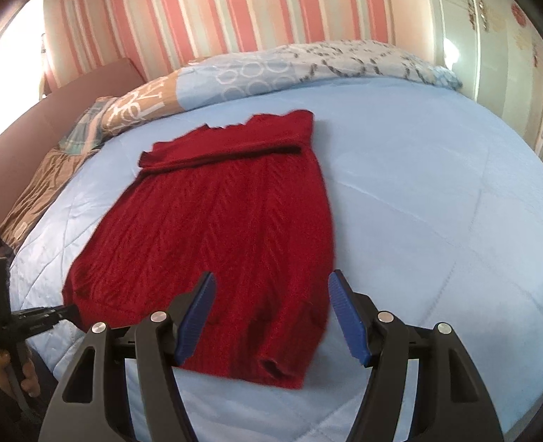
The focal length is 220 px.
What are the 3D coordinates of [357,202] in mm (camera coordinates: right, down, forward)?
(111, -24, 267)

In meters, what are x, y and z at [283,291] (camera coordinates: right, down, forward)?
(0.011, 0.063, 0.189)

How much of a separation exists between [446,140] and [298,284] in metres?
0.454

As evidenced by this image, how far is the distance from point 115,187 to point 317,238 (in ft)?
1.701

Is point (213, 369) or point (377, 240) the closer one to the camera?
point (213, 369)

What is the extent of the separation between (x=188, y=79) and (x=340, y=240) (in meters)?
0.899

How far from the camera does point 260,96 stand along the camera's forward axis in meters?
0.701

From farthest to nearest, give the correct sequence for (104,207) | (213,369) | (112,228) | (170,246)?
(104,207)
(112,228)
(170,246)
(213,369)

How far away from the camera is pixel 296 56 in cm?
70.3

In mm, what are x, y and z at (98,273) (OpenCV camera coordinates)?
(-260, 79, 244)

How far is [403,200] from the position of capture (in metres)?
0.252

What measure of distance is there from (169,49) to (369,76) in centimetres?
165.5

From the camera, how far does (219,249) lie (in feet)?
0.794

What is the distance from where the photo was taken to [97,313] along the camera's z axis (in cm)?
19.6

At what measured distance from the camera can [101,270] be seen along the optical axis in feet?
0.807

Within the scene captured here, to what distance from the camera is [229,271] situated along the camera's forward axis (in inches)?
8.55

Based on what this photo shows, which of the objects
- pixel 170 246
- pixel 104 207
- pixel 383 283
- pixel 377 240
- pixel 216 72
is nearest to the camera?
pixel 383 283

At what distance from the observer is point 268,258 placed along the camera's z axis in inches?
8.63

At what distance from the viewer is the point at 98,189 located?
18.85 inches

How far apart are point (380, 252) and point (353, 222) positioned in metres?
0.051

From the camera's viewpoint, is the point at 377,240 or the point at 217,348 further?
the point at 377,240

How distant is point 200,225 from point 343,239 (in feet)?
0.584
